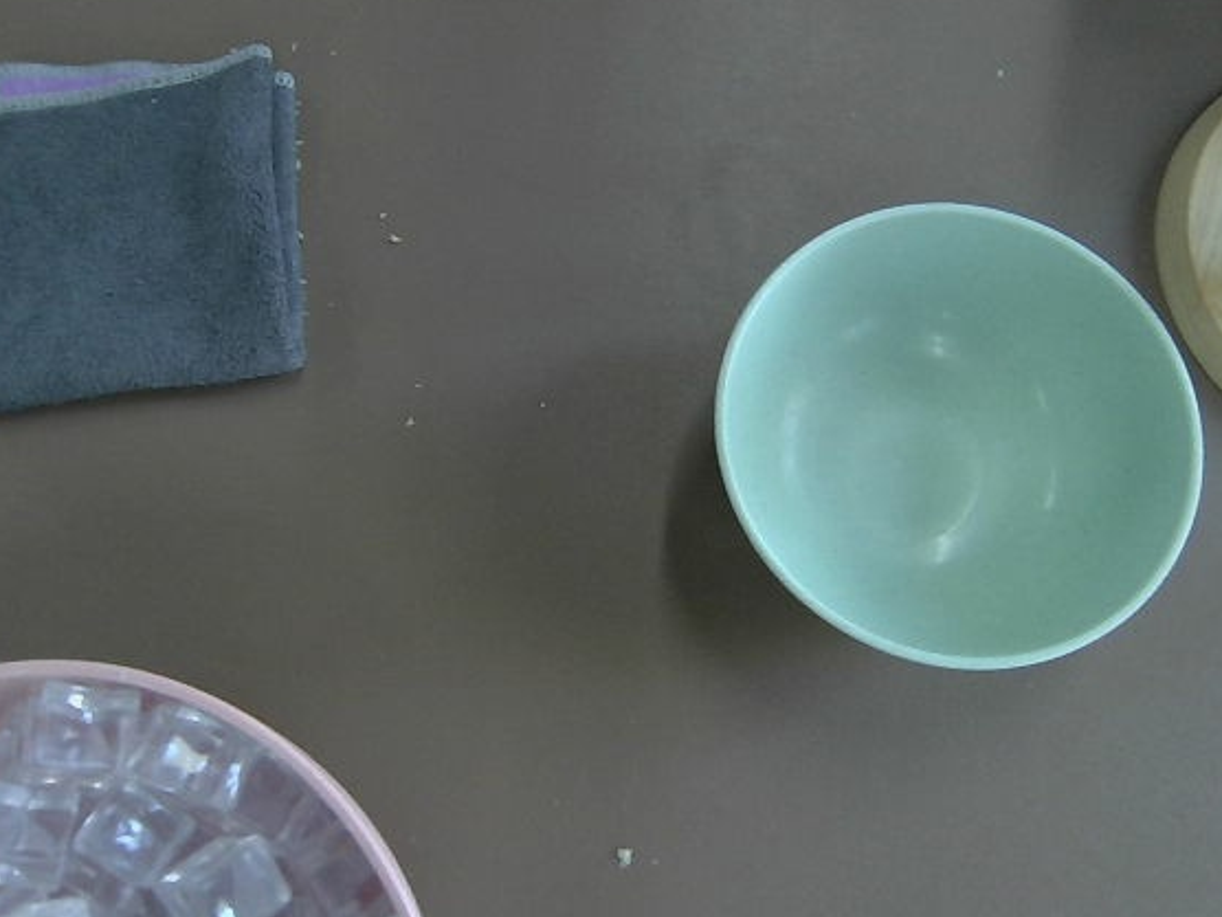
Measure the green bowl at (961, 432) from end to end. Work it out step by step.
Physical size ≈ 13.4 cm
Edges: (717, 436), (1201, 436)
Size in pixels = 1201 - 717 = 484 px
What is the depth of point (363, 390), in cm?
35.6
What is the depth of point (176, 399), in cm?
35.9
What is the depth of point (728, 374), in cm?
29.1
